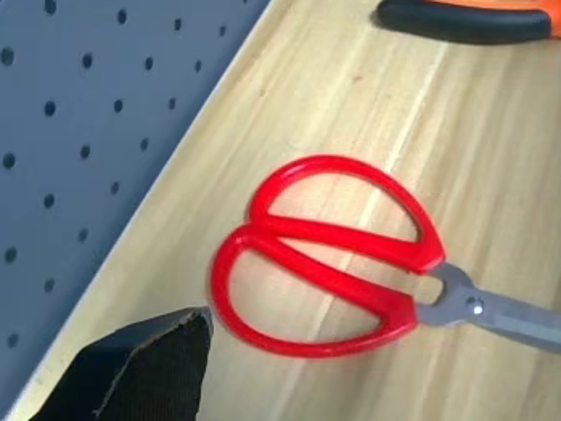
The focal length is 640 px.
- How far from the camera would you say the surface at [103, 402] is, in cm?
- 7.0cm
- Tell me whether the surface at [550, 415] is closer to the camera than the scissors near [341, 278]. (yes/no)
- yes
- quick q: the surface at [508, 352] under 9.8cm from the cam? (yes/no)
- no
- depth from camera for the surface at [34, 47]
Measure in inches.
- 9.1in
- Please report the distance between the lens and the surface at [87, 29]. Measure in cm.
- 25.1cm
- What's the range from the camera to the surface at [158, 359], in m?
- 0.084m
